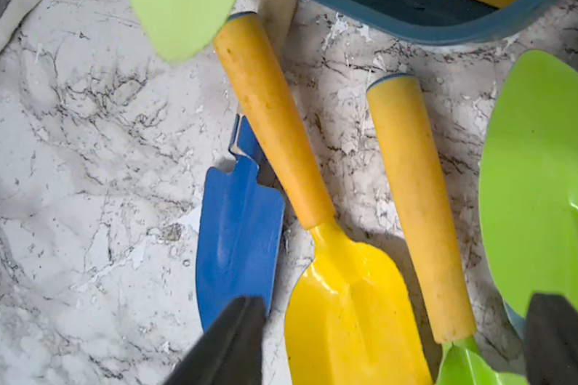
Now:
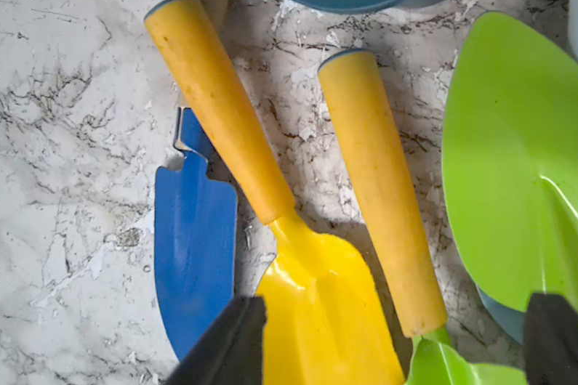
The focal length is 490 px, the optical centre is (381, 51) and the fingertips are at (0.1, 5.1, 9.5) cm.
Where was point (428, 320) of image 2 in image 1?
[459, 329]
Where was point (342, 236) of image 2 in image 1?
[377, 246]
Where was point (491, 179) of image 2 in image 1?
[524, 203]
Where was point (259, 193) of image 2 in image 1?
[303, 200]
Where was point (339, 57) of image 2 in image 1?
[387, 79]
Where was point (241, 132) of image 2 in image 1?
[291, 142]
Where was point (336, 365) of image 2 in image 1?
[364, 367]
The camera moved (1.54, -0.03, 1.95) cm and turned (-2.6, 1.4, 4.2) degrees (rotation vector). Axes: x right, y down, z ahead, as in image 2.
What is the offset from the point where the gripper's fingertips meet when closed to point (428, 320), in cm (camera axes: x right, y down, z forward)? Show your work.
Same point in image 1: (459, 329)
Lens distortion: small
With the camera's turn undone = (459, 329) rotated by (2.6, -1.4, -4.2) degrees = (464, 294)
Parallax in x = 464 − 428 = 36 px
Pixels from centre = 464 − 381 = 83 px
Depth = (focal length × move right − pixels from centre × move ahead) / parallax = (490 × 1.54 − 83 × 1.95) / 36 = (754.6 − 161.85) / 36 = 592.75 / 36 = 16.5 cm
Right of the camera ≈ 1.6 cm
Down from the camera ≈ 8.5 cm
Offset = (right, down, depth) − fingertips = (1.6, 8.5, 16.5) − (0.1, 5.1, 9.5) = (1.5, 3.4, 7.0) cm
If I closed now, would that point be between the fingertips? no
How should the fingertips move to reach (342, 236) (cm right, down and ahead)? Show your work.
Same point in image 1: (377, 246)
Lens distortion: small
With the camera's turn undone = (377, 246) rotated by (2.6, -1.4, -4.2) degrees = (378, 221)
Parallax in x = 378 − 342 = 36 px
Pixels from centre = 378 − 381 = -3 px
Depth = (focal length × move right − pixels from centre × move ahead) / parallax = (490 × 1.54 − (-3) × 1.95) / 36 = (754.6 − (-5.85)) / 36 = 760.45 / 36 = 21.1 cm
Right of the camera ≈ -1.7 cm
Down from the camera ≈ 7.4 cm
Offset = (right, down, depth) − fingertips = (-1.7, 7.4, 21.1) − (0.1, 5.1, 9.5) = (-1.8, 2.3, 11.6) cm
If I closed now, would that point be between the fingertips? no
